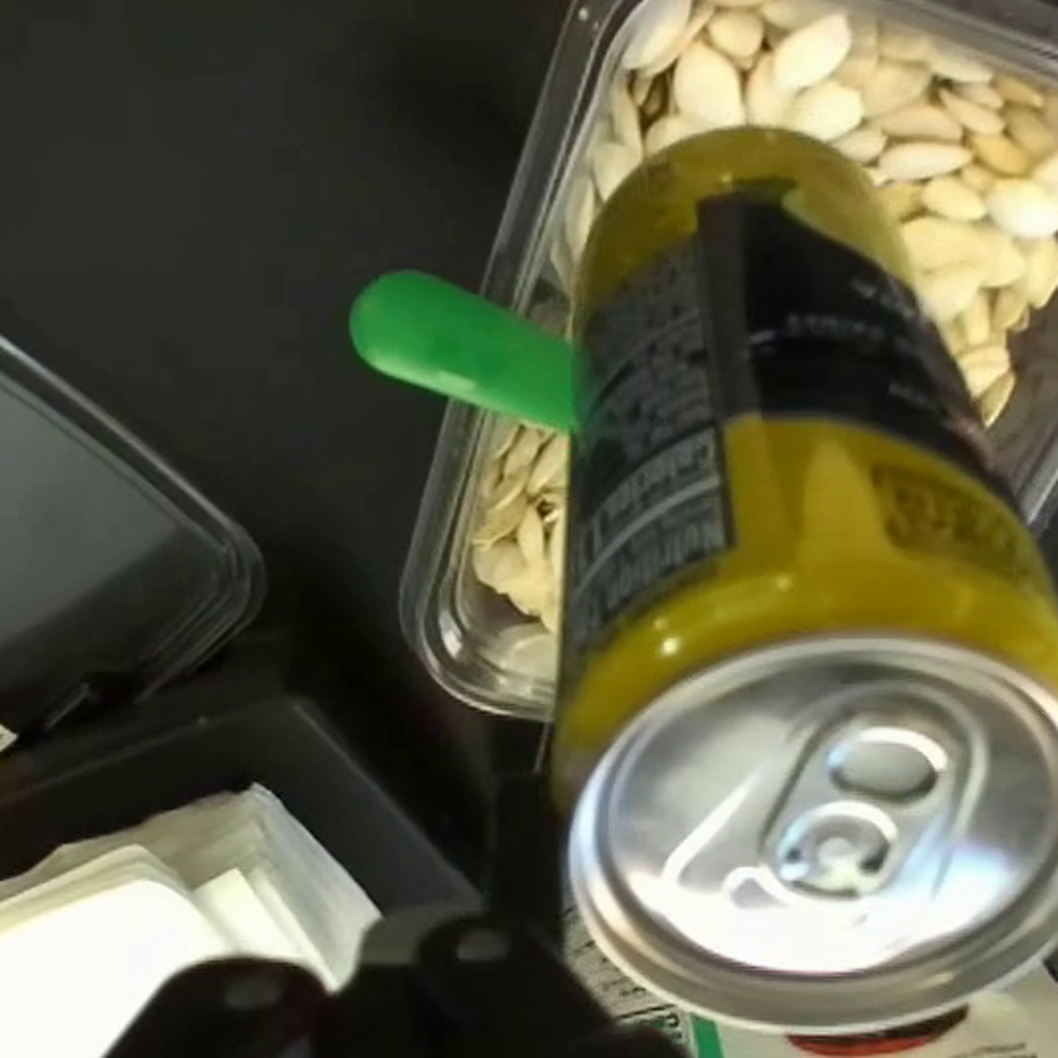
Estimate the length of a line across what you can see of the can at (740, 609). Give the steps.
Physical span ≈ 5.1 cm
Edges: (556, 693), (1007, 490)
Span in pixels = sqrt((1007 - 556)^2 + (693 - 490)^2) = 495 px
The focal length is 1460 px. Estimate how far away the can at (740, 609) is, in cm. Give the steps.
Depth = focal length * physical span / span in pixels = 1460 * 5.1 / 495 = 15.0 cm
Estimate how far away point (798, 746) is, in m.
0.135
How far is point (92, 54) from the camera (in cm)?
32.6
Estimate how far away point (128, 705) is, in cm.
42.5
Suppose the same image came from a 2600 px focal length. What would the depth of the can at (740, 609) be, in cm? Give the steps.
Depth = focal length * physical span / span in pixels = 2600 * 5.1 / 495 = 26.8 cm
